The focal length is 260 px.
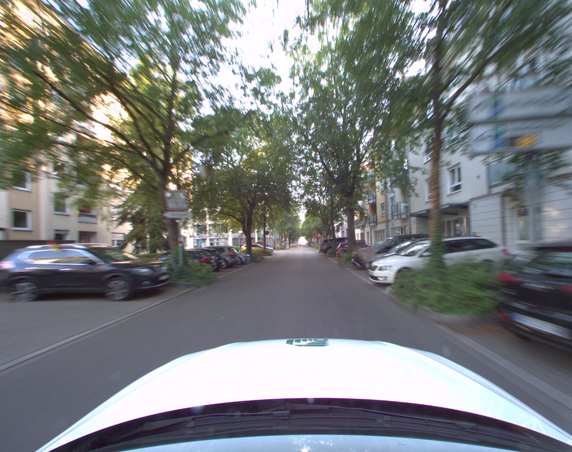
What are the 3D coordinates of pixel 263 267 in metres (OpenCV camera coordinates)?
(-1.42, 2.80, 17.67)

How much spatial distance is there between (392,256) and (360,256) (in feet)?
14.8

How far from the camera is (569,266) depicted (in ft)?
9.70

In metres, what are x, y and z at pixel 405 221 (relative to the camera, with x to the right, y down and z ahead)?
(10.68, -0.42, 22.41)

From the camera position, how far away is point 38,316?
641 cm

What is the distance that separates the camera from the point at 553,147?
4.30 m

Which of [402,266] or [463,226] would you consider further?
[463,226]

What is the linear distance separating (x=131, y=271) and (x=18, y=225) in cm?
2007

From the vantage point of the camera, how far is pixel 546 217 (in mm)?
9009

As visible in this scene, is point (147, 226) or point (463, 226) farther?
point (147, 226)

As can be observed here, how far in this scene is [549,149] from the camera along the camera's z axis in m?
4.38

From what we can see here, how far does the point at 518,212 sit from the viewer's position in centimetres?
1053

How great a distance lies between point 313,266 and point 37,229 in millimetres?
20471

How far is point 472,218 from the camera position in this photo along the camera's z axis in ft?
43.5

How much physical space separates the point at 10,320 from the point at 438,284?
9356mm

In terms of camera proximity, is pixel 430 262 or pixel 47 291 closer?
pixel 430 262

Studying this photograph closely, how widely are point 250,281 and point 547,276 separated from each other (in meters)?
9.56

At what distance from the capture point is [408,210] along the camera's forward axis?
21.0 m

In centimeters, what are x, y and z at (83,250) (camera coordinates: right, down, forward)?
(-608, 76, 827)

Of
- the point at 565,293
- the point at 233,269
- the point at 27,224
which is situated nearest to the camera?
the point at 565,293

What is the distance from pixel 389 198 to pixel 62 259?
25.5 metres

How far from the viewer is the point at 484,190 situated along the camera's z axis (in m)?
12.3

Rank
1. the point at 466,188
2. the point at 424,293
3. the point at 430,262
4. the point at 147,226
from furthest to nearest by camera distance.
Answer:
the point at 147,226, the point at 466,188, the point at 430,262, the point at 424,293
